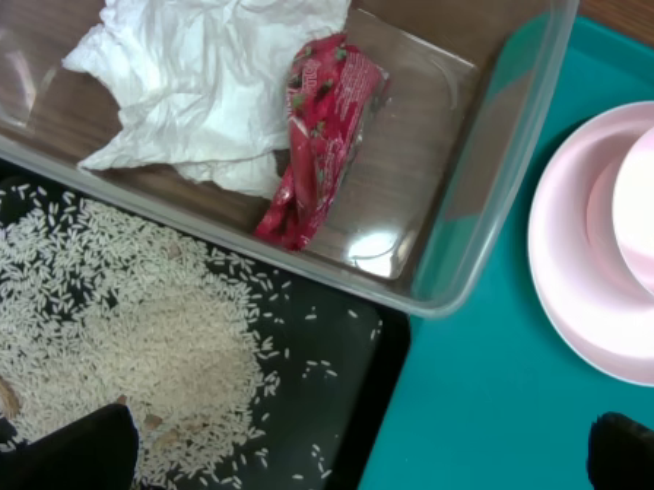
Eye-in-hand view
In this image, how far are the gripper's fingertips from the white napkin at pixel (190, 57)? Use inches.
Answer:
9.5 inches
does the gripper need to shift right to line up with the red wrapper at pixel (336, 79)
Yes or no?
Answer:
no
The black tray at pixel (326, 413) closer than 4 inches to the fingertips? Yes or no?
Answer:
no
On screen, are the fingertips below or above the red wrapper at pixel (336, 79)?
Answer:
below
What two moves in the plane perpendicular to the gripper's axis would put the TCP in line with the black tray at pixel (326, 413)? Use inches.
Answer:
left by 1.0 inches, down by 5.7 inches
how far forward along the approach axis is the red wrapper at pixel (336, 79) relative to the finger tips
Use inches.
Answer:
8.3 inches
